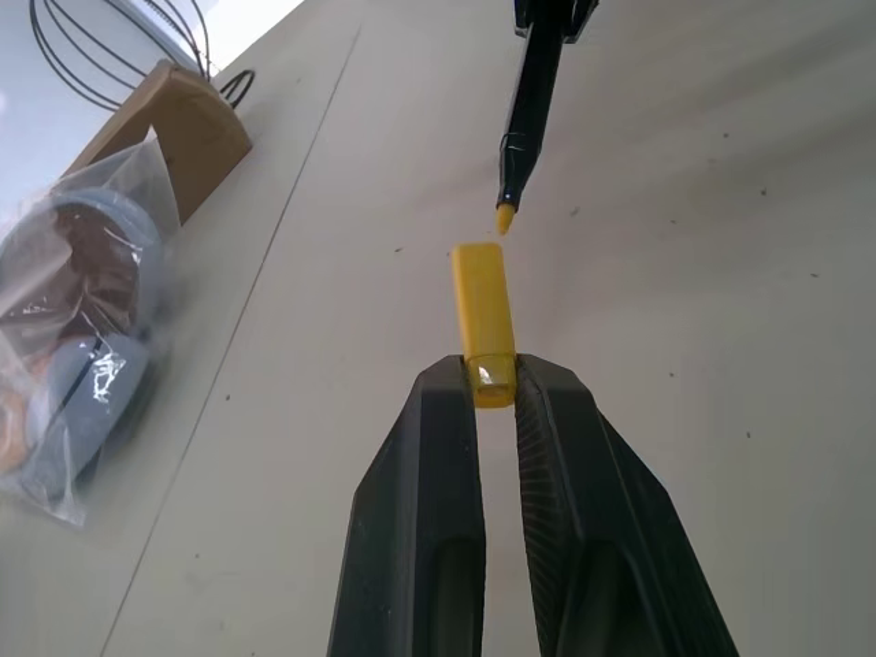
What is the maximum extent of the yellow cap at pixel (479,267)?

1.3 inches.

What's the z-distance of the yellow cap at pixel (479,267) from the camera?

4.2 inches.

